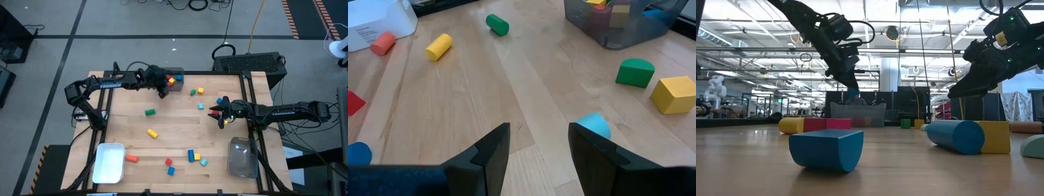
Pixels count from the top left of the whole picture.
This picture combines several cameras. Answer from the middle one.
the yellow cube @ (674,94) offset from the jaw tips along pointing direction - 80 millimetres
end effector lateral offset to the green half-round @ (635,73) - right 135 millimetres
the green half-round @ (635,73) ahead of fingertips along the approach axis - 127 millimetres
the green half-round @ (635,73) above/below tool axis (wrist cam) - up 8 millimetres
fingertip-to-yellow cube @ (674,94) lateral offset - right 151 millimetres
